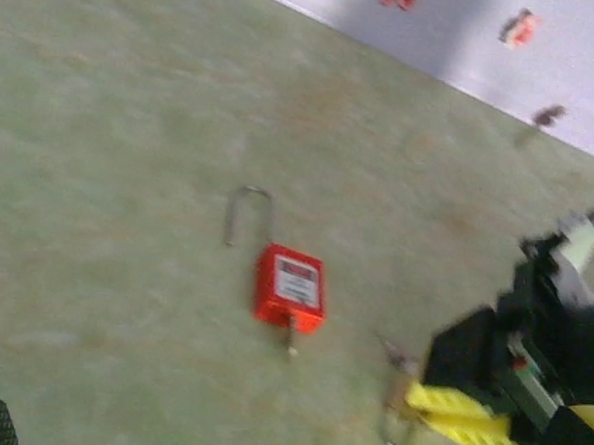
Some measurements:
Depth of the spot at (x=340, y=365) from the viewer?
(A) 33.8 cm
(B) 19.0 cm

A

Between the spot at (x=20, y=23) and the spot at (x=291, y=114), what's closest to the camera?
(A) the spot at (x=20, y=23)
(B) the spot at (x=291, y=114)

A

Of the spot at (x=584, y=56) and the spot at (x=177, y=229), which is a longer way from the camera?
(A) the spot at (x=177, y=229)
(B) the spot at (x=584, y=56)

B

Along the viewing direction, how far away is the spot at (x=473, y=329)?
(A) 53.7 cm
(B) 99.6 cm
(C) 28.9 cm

C

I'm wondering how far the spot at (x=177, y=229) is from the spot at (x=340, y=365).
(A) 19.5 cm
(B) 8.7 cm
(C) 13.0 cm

C

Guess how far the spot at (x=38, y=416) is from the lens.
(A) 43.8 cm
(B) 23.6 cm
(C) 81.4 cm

B

